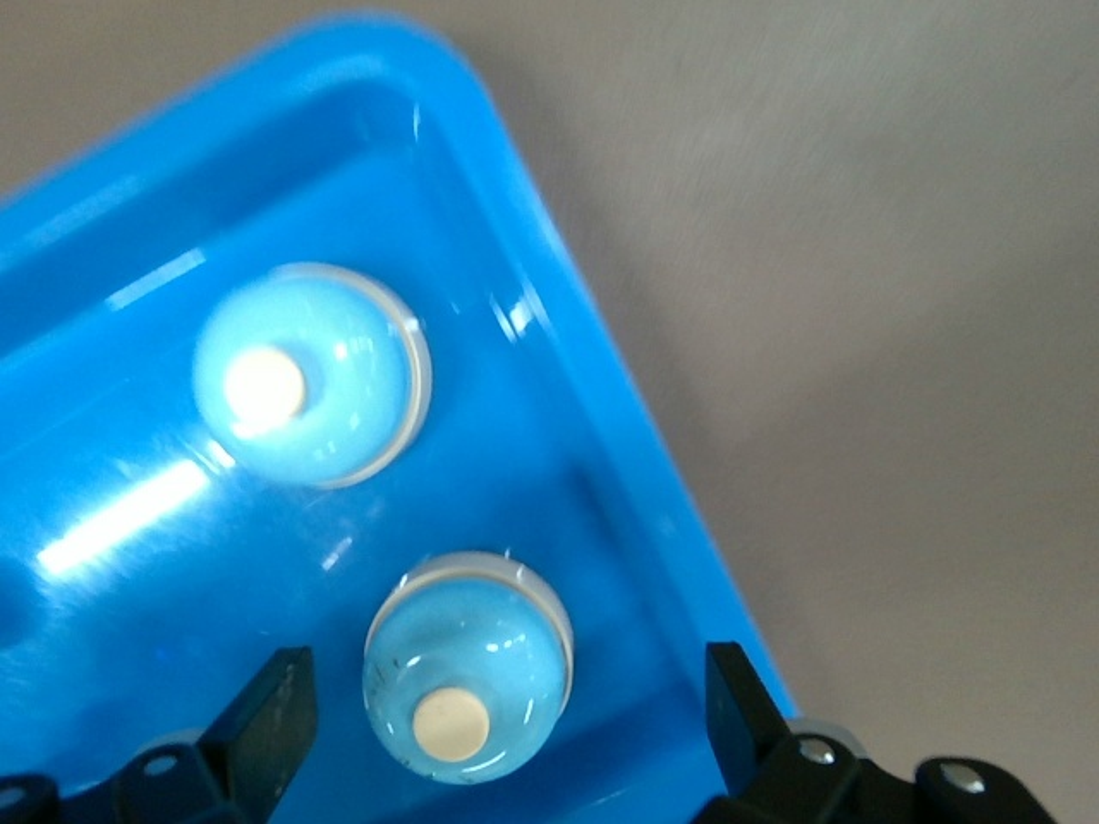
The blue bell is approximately 6.0 cm in width.
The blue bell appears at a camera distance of 17.5 cm.
